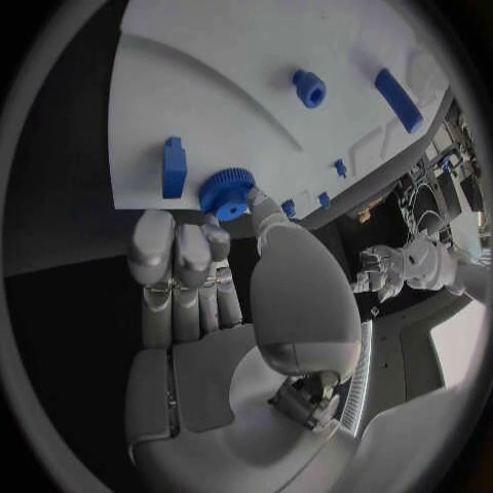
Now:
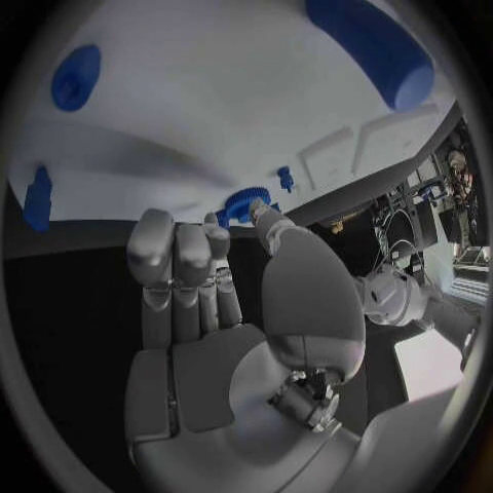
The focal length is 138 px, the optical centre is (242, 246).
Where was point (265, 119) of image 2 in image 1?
[338, 129]
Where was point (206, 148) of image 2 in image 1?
[303, 147]
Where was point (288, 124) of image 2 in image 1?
[348, 131]
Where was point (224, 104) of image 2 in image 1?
[324, 120]
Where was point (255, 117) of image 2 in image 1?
[334, 128]
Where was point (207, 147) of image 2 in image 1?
[304, 146]
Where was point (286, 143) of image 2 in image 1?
[344, 142]
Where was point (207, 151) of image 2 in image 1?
[302, 149]
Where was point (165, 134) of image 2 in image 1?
[288, 134]
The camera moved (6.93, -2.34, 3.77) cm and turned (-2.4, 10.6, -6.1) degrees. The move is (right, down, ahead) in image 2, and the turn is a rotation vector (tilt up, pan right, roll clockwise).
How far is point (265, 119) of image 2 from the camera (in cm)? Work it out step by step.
Match in image 1: (338, 129)
Lens distortion: too large to triangulate
Depth ≈ 7.1 cm
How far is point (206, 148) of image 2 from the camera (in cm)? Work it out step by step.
Match in image 1: (303, 147)
Lens distortion: too large to triangulate
Depth ≈ 8.2 cm
